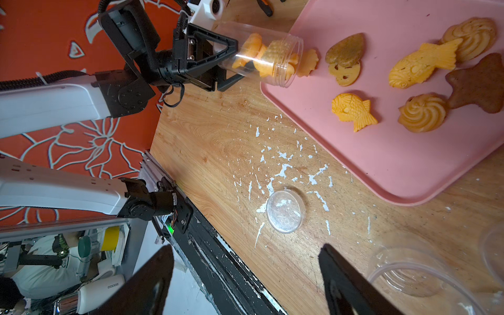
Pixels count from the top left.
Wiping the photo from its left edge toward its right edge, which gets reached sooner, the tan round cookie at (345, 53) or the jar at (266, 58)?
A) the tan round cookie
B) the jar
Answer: B
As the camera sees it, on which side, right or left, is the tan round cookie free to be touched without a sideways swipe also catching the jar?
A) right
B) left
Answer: A
